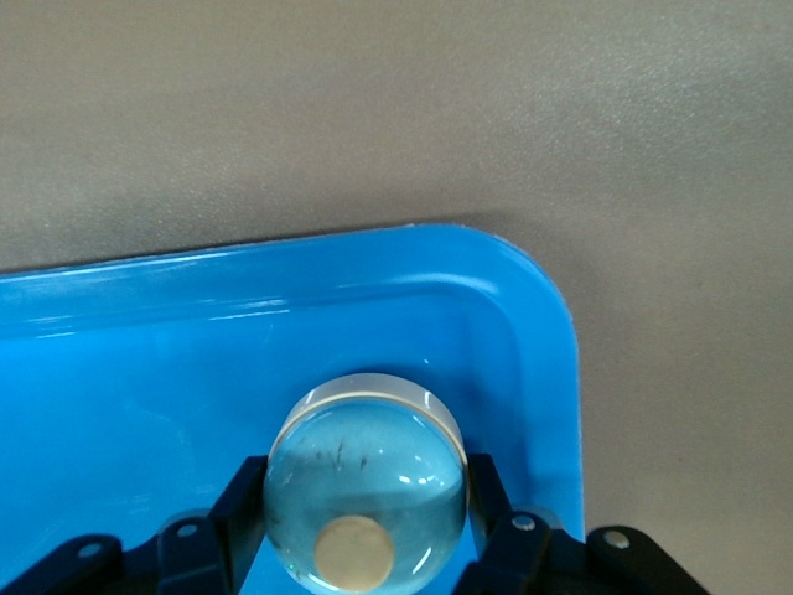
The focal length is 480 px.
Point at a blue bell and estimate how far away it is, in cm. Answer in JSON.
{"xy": [366, 477], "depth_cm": 12.1}
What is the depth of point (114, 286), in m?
0.12
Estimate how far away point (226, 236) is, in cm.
15.2
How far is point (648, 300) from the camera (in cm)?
14.9
